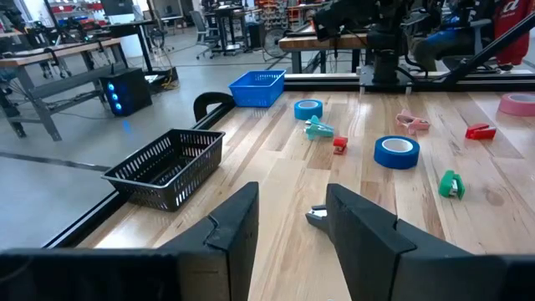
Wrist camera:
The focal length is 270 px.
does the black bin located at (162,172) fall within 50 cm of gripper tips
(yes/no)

Yes.

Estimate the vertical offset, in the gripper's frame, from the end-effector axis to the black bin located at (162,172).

Down 12.9 cm.

